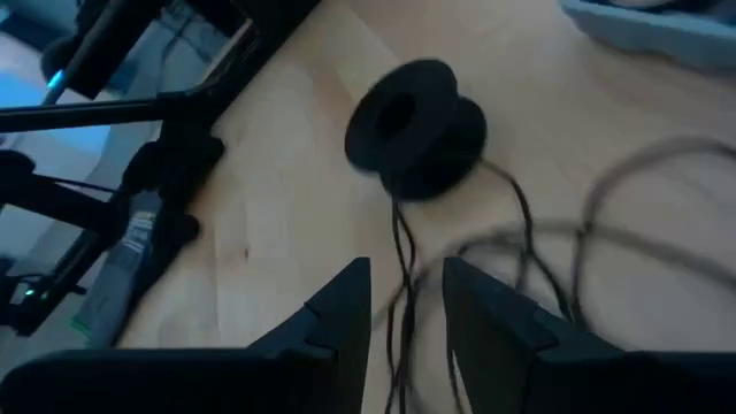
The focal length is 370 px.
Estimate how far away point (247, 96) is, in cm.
42.0
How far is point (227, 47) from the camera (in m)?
0.504
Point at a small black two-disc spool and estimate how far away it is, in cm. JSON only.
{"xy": [415, 137], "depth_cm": 17.2}
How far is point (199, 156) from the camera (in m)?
0.393
